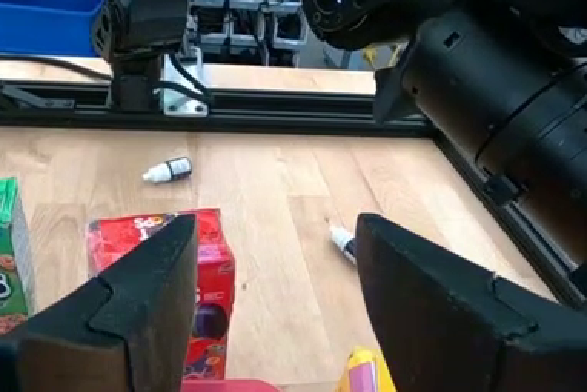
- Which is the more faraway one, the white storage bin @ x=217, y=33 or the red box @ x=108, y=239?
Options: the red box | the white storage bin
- the white storage bin
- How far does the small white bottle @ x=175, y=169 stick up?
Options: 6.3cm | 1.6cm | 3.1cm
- 1.6cm
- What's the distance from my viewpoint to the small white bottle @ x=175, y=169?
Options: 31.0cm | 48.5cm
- 48.5cm
